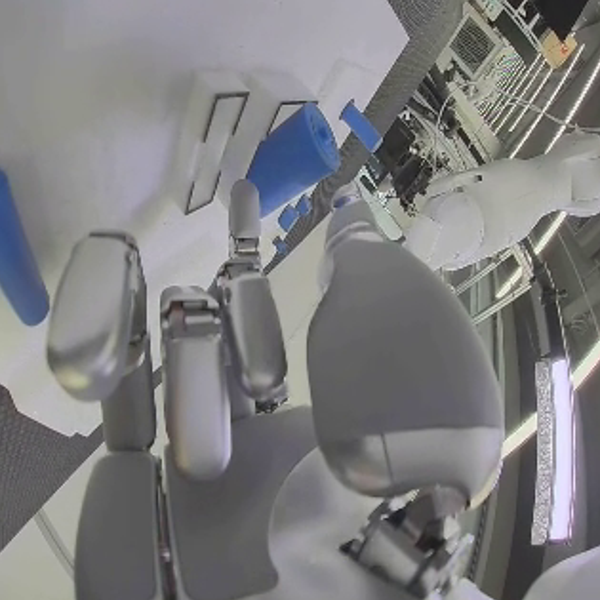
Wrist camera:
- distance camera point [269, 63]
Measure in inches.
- 3.9 in
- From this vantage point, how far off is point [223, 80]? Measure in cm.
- 8.1 cm
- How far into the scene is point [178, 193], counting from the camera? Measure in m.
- 0.109 m
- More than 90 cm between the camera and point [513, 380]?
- yes
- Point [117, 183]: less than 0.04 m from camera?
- no
